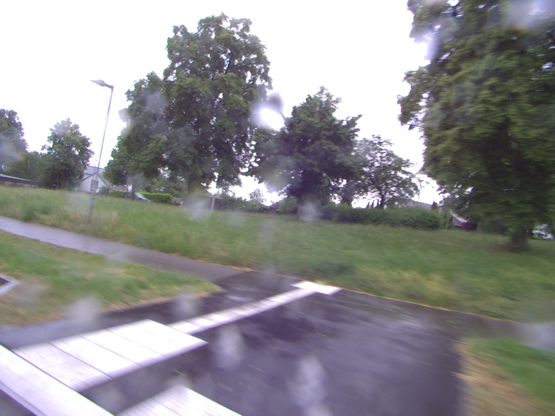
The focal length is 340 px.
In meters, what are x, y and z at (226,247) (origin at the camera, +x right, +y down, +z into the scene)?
(-1.52, 1.12, 10.09)

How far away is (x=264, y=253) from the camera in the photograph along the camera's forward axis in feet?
30.7

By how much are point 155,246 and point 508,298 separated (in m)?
9.27

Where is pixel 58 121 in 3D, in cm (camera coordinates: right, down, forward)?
(-2847, -1085, 4486)

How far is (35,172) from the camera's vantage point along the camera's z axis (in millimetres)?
38289

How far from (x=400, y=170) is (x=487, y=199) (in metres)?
10.2

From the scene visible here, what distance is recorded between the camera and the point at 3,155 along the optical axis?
39562 mm

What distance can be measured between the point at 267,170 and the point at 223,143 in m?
9.99

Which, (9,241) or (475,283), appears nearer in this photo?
(475,283)

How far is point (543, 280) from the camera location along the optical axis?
26.4 ft

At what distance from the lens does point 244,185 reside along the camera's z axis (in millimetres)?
28490

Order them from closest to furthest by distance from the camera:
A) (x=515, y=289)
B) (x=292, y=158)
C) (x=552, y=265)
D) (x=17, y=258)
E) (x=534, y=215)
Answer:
(x=17, y=258)
(x=515, y=289)
(x=552, y=265)
(x=534, y=215)
(x=292, y=158)

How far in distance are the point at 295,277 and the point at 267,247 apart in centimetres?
132

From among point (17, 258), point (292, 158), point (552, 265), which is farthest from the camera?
point (292, 158)

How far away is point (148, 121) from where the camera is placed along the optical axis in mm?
24589

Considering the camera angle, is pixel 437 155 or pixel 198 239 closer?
pixel 198 239

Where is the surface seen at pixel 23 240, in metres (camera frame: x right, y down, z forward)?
(-6.60, 0.82, 8.89)

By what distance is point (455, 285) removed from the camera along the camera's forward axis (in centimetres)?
785

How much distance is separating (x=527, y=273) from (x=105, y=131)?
44.8ft

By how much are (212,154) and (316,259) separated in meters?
19.6

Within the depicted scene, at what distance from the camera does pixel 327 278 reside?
27.4 ft

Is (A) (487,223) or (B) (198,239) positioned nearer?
(B) (198,239)

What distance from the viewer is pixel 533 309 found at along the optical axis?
693cm
